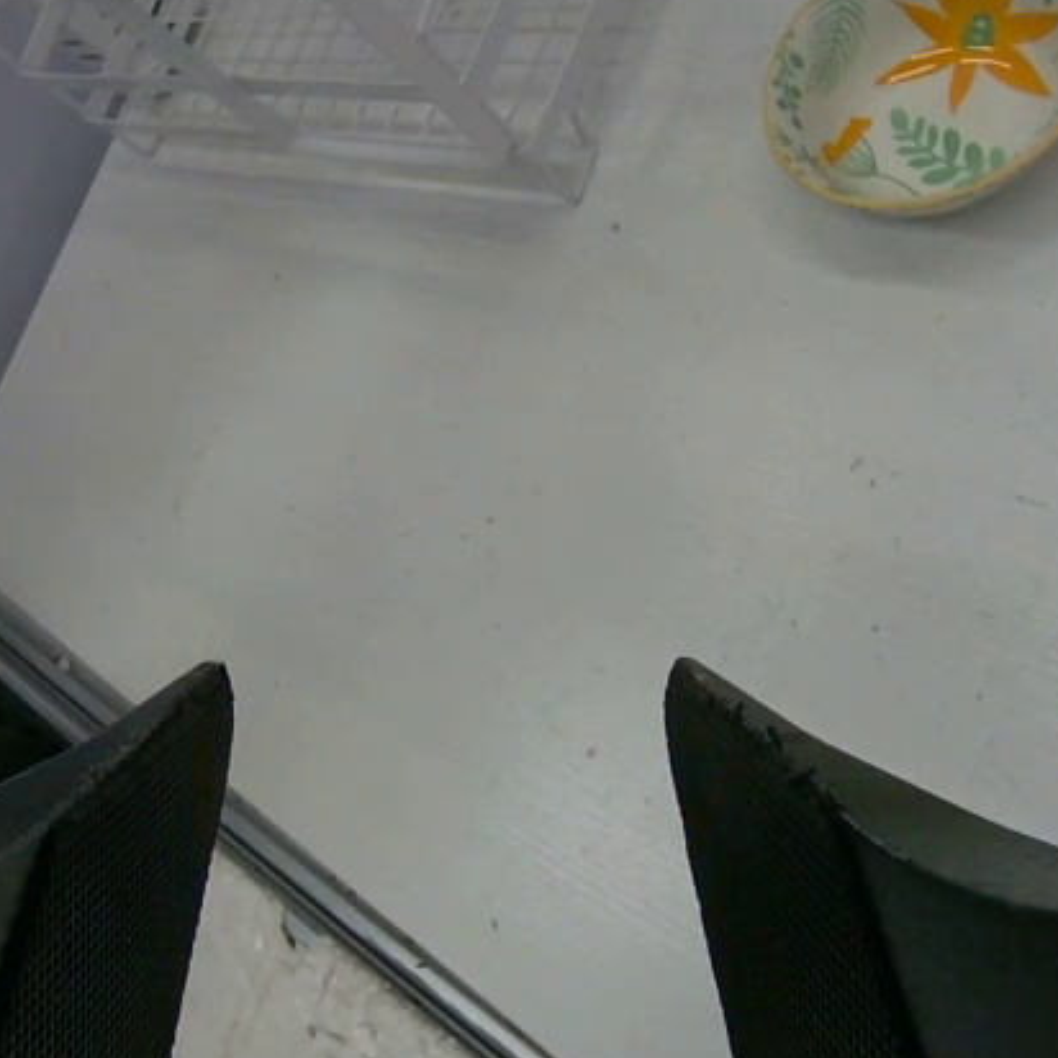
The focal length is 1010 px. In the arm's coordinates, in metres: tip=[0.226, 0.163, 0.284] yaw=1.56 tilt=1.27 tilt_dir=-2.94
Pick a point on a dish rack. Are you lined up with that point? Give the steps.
Dish rack: at (407, 39)
Going straight down, the gripper lands at: (884, 786)
Gap right in the picture ≈ -0.109 m
Gap up in the picture ≈ 0.282 m
Picture right, in the arm's axes = (cos(yaw), sin(yaw)) = (cos(1.56), sin(1.56)) = (0.011, 1.000)
Picture up, in the arm's axes = (-sin(yaw), cos(yaw)) = (-1.000, 0.011)
Move = gap right × picture right + gap up × picture up = -0.109 × (0.011, 1.000) + 0.282 × (-1.000, 0.011) = (-0.283, -0.106) m
Target = tip + move = (0.226, 0.163) + (-0.283, -0.106) = (-0.057, 0.057) m
Length of the move = √((-0.283)² + (-0.106)²) = 0.302 m
Lined up (within 0.02 m)? 0.302 ≥ 0.02, so no
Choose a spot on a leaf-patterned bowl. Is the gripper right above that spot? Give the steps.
Leaf-patterned bowl: at (956, 47)
Going straight down, the gripper lands at: (884, 786)
Gap right in the picture ≈ 0.070 m
Gap up in the picture ≈ 0.284 m
Picture right, in the arm's axes = (cos(yaw), sin(yaw)) = (cos(1.56), sin(1.56)) = (0.011, 1.000)
Picture up, in the arm's axes = (-sin(yaw), cos(yaw)) = (-1.000, 0.011)
Move = gap right × picture right + gap up × picture up = 0.070 × (0.011, 1.000) + 0.284 × (-1.000, 0.011) = (-0.283, 0.073) m
Target = tip + move = (0.226, 0.163) + (-0.283, 0.073) = (-0.057, 0.236) m
Length of the move = √((-0.283)² + 0.073²) = 0.292 m
Lined up (within 0.02 m)? 0.292 ≥ 0.02, so no
